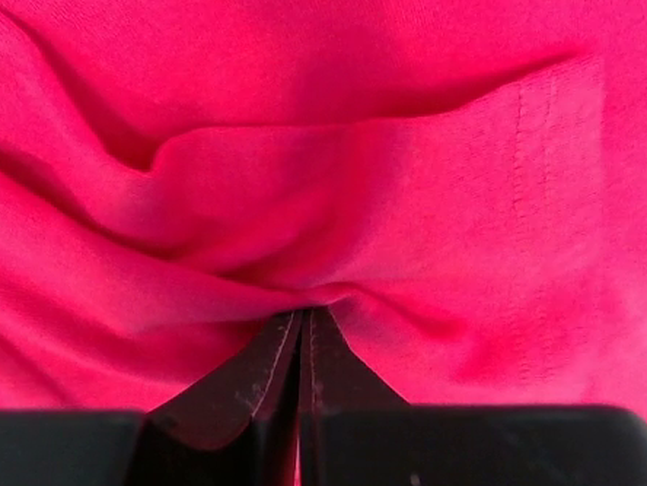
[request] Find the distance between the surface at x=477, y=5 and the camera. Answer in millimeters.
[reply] 117 mm
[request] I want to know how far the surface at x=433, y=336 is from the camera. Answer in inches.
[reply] 5.8 in
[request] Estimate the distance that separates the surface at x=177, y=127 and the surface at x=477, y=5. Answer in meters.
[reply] 0.068 m
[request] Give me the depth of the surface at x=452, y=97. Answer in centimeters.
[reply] 12.5 cm
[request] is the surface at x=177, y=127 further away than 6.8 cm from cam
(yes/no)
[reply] Yes
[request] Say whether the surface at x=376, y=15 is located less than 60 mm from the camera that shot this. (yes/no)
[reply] No
